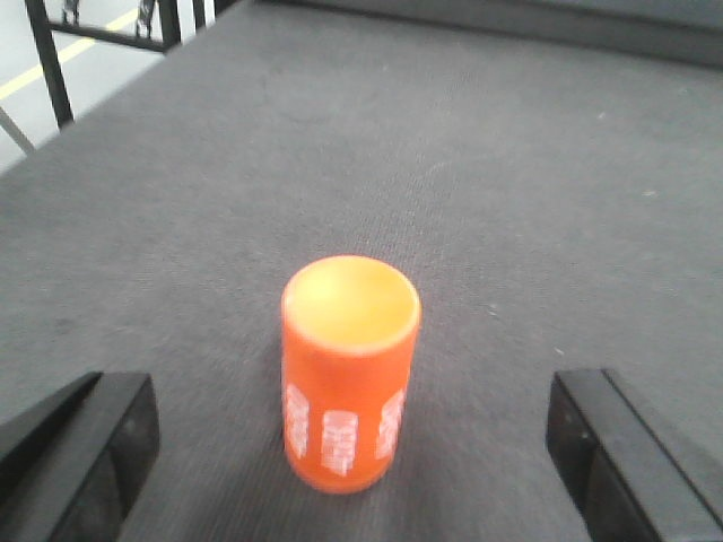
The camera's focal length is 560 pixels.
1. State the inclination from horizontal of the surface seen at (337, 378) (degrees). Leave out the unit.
88
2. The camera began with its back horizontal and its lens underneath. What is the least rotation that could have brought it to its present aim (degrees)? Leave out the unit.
47
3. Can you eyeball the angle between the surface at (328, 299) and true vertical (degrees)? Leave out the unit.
88
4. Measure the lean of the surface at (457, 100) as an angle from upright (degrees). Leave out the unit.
90
